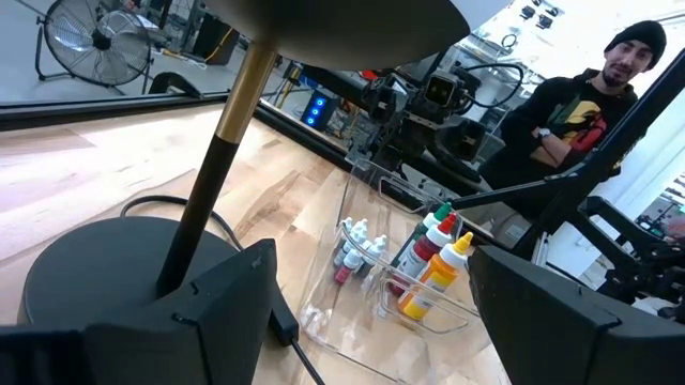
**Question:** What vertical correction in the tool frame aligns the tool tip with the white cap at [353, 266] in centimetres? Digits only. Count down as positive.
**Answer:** 13.4

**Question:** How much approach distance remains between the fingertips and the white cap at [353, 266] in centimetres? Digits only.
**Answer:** 21.3

